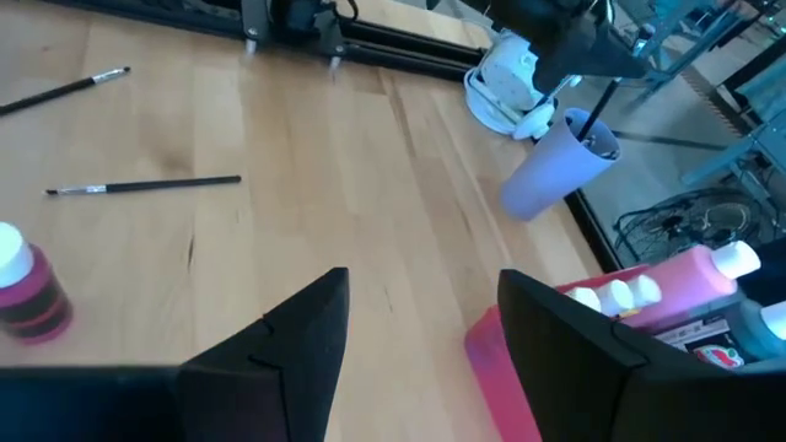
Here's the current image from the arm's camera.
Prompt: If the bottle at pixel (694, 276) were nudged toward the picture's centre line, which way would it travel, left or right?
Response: left

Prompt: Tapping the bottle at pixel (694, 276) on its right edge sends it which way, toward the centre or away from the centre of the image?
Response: toward the centre

